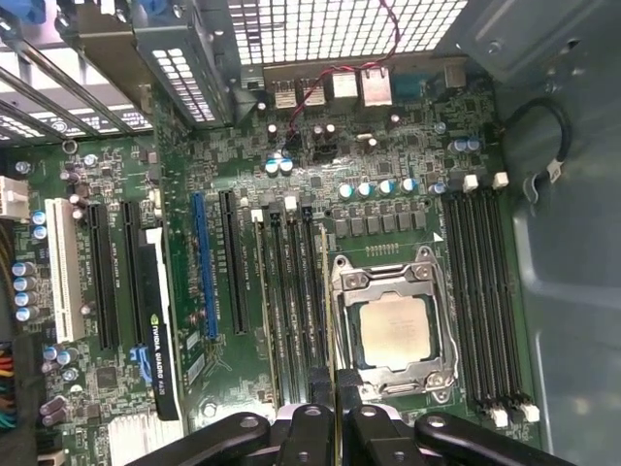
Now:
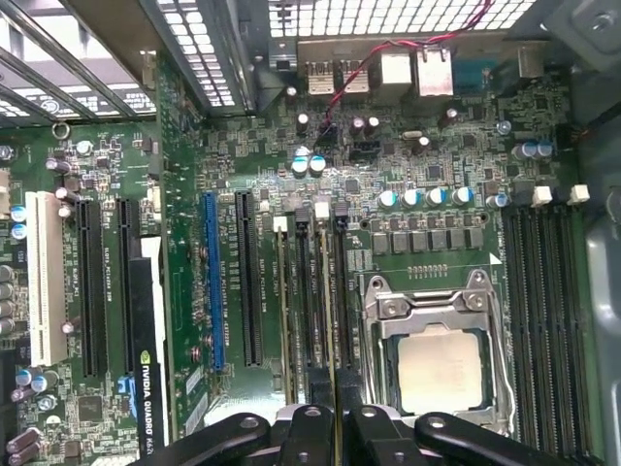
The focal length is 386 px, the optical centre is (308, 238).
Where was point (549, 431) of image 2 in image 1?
[488, 376]
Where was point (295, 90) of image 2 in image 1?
[264, 105]
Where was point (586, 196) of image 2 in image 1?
[506, 181]
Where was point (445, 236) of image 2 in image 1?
[395, 220]
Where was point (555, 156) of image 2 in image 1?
[483, 150]
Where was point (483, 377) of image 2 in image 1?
[431, 333]
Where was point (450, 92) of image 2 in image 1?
[389, 102]
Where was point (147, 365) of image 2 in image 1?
[156, 325]
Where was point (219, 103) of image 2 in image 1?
[202, 119]
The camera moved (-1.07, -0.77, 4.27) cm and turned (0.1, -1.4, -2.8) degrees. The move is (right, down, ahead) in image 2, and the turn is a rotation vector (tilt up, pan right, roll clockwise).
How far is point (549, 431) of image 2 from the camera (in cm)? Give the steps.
Match in image 1: (488, 376)
Lens distortion: small
With the camera's turn undone = (488, 376) rotated by (-0.1, 1.4, 2.8) degrees = (493, 387)
Disparity in x = 493 - 549 = -56 px
Pixels from centre = 493 - 308 = 185 px
Depth = (focal length * move right - pixels from centre * move ahead) / disparity = (386 * (-1.07) - 185 * 4.27) / (-56) = (-413.02 - 789.95) / (-56) = -1202.97 / (-56) = 21.5 cm
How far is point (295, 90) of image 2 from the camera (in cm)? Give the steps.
Match in image 1: (264, 105)
Lens distortion: small
With the camera's turn undone = (264, 105) rotated by (-0.1, 1.4, 2.8) degrees = (280, 104)
Disparity in x = 280 - 295 = -15 px
Pixels from centre = 280 - 308 = -28 px
Depth = (focal length * move right - pixels from centre * move ahead) / disparity = (386 * (-1.07) - (-28) * 4.27) / (-15) = (-413.02 - (-119.56)) / (-15) = -293.46 / (-15) = 19.6 cm
